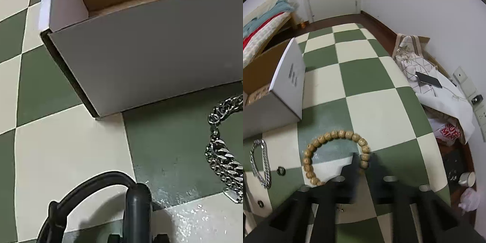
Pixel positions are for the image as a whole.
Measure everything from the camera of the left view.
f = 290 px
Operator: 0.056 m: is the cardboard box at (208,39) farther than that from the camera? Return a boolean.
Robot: True
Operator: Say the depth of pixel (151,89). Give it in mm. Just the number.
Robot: 160
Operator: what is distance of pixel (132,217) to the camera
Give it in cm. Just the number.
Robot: 11.0
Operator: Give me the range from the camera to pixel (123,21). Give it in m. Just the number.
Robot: 0.119
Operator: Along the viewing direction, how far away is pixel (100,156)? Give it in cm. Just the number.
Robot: 16.2
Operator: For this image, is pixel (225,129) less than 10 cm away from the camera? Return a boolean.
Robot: False
